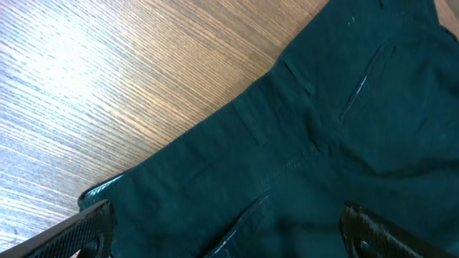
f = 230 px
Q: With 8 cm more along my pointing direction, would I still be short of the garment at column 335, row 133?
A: yes
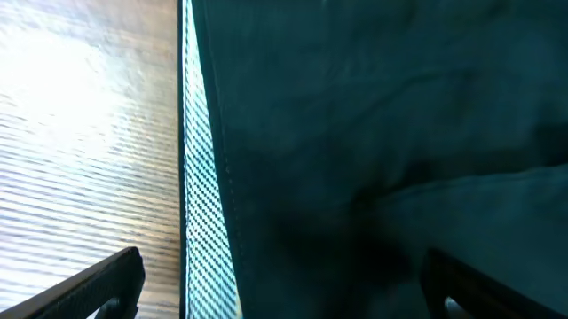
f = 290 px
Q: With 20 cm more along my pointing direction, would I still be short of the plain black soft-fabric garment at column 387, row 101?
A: no
